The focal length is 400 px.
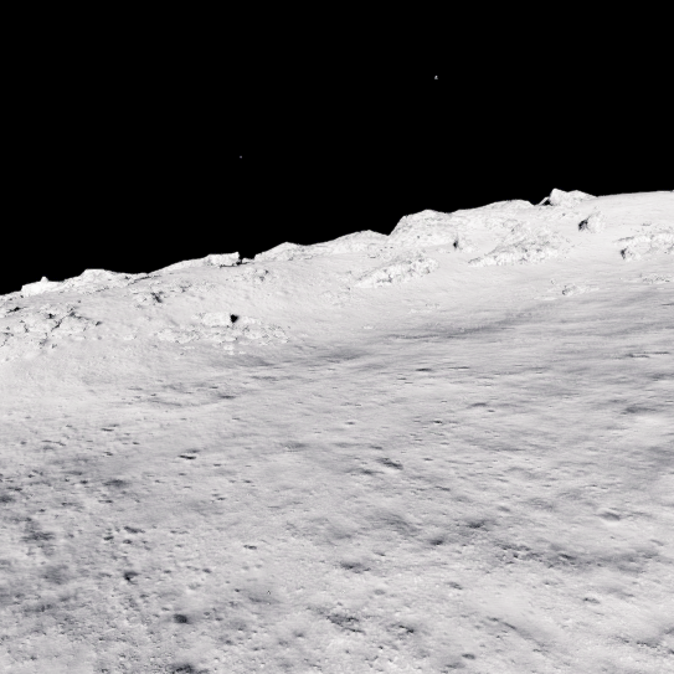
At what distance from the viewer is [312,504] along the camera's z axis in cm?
1204

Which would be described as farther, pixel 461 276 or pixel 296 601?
pixel 461 276

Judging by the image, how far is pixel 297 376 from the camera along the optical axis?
24781mm

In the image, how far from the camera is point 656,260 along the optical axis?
148ft

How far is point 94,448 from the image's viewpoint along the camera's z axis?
17506 mm

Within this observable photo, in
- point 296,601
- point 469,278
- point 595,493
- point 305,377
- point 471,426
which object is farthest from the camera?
point 469,278

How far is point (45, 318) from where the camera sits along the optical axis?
116ft

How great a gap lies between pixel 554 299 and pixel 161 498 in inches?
1535

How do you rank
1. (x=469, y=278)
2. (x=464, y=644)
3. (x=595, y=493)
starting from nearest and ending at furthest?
(x=464, y=644), (x=595, y=493), (x=469, y=278)

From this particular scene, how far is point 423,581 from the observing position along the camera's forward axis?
9056 mm

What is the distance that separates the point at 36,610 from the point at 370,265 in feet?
164

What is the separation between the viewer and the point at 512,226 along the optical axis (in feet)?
204

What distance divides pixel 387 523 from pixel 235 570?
426cm

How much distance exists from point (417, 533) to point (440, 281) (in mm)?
41074

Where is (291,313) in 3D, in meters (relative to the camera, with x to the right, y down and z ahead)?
(-4.58, -2.26, 40.21)

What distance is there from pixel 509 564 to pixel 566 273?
44.8 meters

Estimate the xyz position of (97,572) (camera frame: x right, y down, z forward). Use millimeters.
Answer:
(-6161, 6091, 10028)

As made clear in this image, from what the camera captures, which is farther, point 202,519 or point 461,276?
point 461,276

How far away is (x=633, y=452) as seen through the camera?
13.0m

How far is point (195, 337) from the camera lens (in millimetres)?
32990

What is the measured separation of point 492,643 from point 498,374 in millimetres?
14986

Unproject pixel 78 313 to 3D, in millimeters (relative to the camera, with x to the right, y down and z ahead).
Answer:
(-23137, -2011, 36329)

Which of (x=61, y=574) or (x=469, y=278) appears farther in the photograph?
(x=469, y=278)
